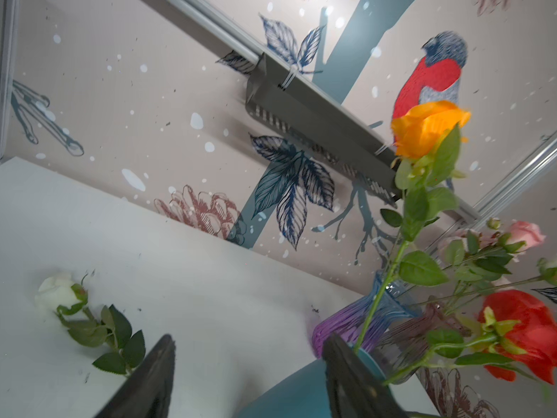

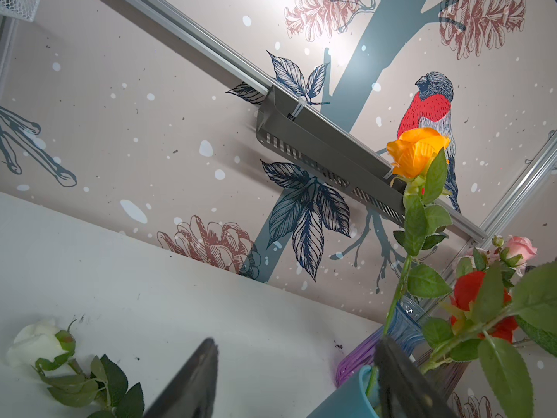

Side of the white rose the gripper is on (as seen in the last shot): right
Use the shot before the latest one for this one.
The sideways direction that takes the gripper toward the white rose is left.
